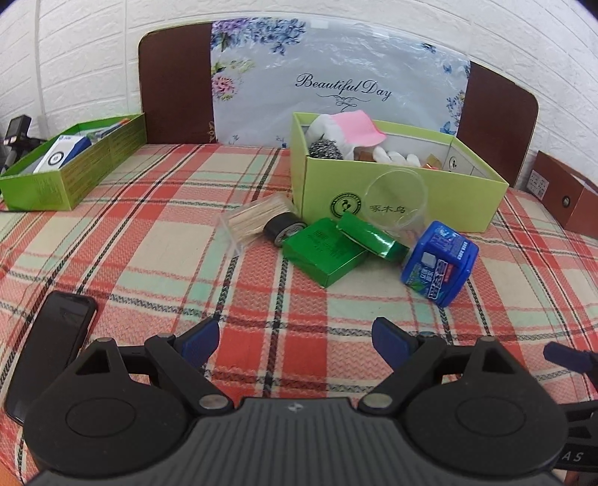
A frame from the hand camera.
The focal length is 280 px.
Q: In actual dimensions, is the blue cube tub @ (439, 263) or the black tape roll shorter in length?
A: black tape roll
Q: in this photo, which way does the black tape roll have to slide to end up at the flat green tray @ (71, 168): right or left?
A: left
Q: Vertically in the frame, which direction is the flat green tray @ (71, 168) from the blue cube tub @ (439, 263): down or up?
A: up
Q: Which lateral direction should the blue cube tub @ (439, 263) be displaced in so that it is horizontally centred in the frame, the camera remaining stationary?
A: left
